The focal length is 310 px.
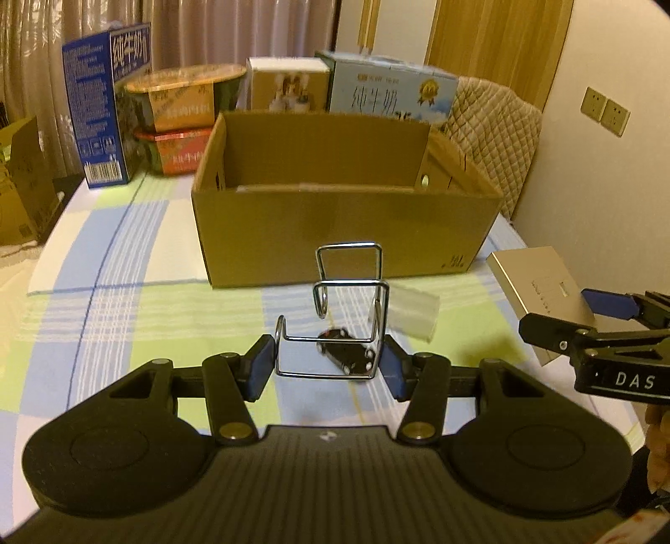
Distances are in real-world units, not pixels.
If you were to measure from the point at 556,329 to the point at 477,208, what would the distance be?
0.669 ft

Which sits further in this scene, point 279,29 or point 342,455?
point 279,29

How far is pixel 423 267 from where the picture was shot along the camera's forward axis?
374 millimetres

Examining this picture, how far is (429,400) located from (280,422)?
0.208m

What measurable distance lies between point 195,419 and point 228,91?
44.4 centimetres

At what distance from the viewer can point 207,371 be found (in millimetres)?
88

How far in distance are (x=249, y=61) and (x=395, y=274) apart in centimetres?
42.8

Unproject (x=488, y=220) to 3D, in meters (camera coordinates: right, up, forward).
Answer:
(0.190, 0.053, 0.332)

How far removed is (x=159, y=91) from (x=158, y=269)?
0.851 feet

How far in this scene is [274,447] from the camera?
0.180ft

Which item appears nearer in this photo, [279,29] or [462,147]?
[462,147]

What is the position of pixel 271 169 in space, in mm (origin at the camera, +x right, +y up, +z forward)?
(-87, 150, 467)

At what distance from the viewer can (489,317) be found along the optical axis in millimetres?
352

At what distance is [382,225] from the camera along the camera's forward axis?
30.9 cm

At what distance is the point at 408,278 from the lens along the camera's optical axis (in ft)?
1.268

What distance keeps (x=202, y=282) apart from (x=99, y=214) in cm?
24.8

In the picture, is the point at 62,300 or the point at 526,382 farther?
the point at 62,300

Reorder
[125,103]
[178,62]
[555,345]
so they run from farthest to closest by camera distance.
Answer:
1. [178,62]
2. [125,103]
3. [555,345]

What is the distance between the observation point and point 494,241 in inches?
18.41

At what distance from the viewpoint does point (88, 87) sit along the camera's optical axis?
312 mm

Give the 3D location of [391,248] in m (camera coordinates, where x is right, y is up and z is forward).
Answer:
(0.069, 0.019, 0.336)

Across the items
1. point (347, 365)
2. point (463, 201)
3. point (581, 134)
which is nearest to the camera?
point (347, 365)

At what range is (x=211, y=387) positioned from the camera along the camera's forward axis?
79mm
